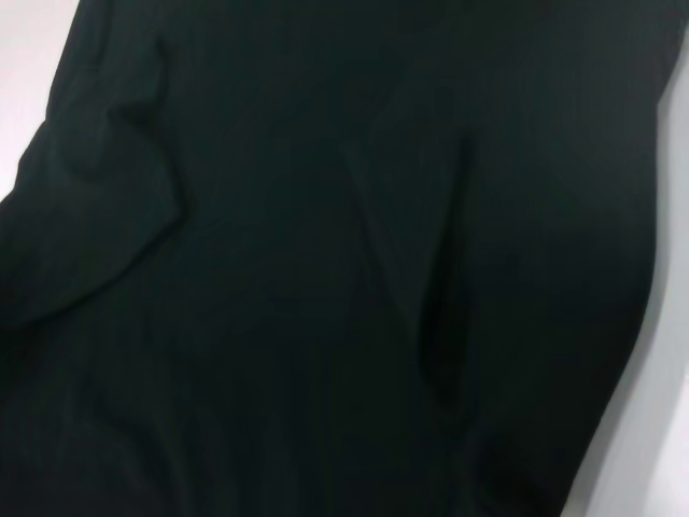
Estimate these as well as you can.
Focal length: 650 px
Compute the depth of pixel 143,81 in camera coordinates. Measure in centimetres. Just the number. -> 44.0
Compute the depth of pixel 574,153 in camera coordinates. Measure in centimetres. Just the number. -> 26.7
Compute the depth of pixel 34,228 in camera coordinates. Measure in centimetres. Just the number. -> 46.1
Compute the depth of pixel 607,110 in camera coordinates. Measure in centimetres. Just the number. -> 26.4
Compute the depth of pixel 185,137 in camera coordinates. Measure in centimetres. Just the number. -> 41.0
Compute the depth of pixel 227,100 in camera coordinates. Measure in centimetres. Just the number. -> 39.4
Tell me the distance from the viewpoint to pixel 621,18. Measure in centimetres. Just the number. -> 26.8
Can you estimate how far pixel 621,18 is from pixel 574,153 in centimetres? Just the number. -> 5.8
